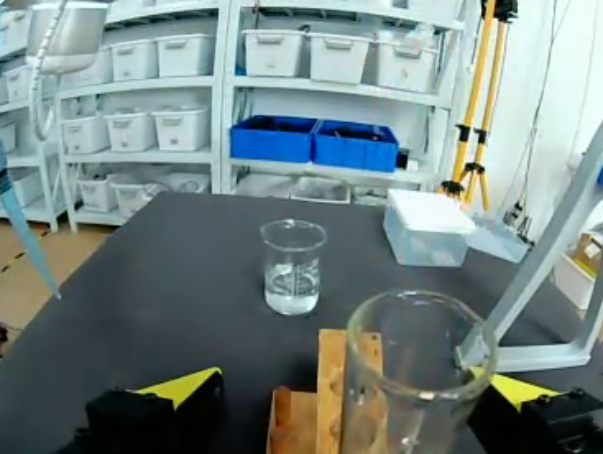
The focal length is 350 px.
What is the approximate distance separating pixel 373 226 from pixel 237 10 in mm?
1475

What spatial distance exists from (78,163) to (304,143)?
1.703 meters

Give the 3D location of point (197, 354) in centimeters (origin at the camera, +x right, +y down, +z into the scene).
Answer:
(-9.9, 11.5, 29.6)

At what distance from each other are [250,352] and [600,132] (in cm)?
35.6

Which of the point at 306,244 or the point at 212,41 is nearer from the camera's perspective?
the point at 306,244

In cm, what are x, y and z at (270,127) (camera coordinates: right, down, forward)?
(-20.5, -62.2, 211.4)

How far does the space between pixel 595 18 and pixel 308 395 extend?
3089 mm

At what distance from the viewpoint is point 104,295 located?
360 millimetres

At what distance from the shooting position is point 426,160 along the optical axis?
2.005 m

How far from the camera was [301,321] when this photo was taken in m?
0.349

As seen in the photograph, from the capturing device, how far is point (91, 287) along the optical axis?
37.1cm

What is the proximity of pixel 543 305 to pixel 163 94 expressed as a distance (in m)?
2.330

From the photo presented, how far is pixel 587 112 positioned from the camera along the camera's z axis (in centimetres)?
188.9

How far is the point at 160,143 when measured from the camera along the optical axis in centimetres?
183.3

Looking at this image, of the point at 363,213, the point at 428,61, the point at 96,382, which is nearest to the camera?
the point at 96,382

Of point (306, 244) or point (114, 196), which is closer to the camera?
point (306, 244)

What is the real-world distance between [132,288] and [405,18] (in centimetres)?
163.7

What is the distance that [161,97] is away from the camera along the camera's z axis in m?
2.081

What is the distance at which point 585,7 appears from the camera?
5.036 feet

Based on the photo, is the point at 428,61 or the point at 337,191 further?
the point at 337,191

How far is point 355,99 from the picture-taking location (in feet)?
6.889

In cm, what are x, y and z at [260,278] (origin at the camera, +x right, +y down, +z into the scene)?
(-5.0, 6.2, 41.7)

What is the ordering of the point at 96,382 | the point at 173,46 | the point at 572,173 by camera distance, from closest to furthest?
the point at 96,382 → the point at 173,46 → the point at 572,173
